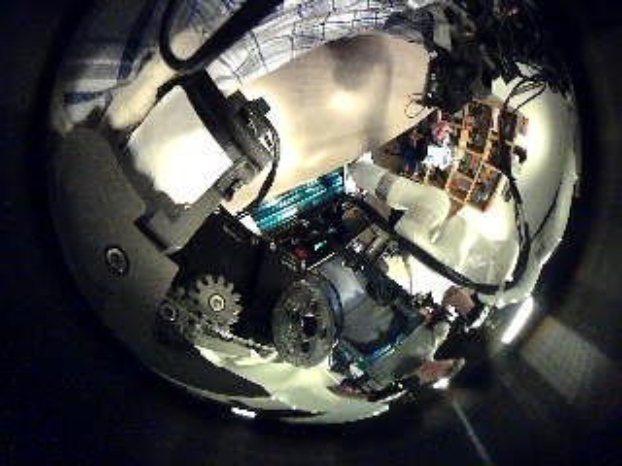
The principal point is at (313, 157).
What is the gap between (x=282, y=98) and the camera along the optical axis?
232mm

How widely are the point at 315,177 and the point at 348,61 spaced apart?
26.2cm

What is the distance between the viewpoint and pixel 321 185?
46.9 centimetres

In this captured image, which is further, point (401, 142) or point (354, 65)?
point (401, 142)

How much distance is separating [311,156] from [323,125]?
67 millimetres

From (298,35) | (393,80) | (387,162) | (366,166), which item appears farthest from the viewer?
(387,162)

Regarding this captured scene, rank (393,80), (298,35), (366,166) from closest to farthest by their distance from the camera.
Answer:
1. (298,35)
2. (393,80)
3. (366,166)

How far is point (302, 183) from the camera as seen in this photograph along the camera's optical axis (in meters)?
0.312

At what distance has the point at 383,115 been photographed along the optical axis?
38.0 centimetres

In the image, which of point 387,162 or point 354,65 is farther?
point 387,162

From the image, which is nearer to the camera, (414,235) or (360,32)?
(360,32)

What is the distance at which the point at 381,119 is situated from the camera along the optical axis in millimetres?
379

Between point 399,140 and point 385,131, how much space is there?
187.1 cm

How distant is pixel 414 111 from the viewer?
47.3 centimetres

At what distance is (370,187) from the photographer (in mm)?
427

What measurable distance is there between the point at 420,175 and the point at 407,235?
2485 mm

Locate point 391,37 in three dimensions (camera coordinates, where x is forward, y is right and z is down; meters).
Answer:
(0.305, 0.219, -0.335)

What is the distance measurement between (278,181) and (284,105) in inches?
5.61

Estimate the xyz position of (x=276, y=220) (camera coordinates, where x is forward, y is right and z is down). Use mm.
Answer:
(421, -111, 193)

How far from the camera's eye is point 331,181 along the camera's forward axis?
1.594ft

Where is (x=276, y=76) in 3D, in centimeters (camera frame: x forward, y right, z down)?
(21.5, -5.9, -13.0)

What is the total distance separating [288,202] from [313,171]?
16.5 centimetres

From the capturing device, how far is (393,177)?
1.270 feet
